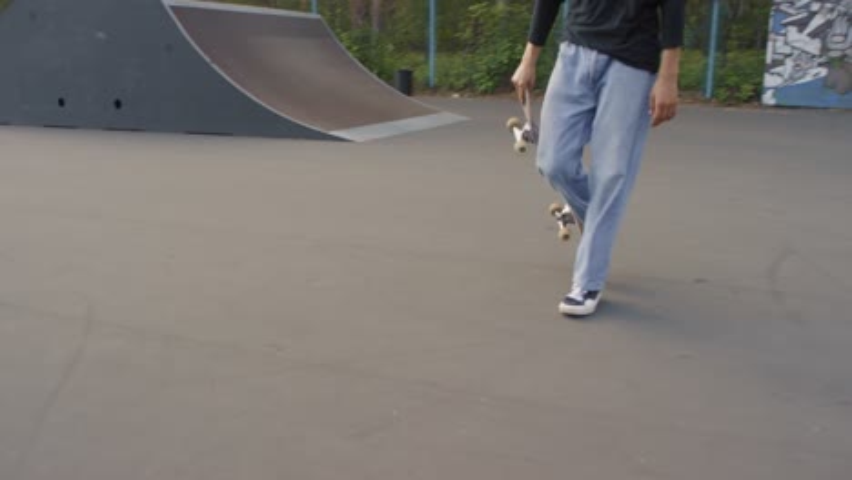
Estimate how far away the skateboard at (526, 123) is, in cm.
359.4
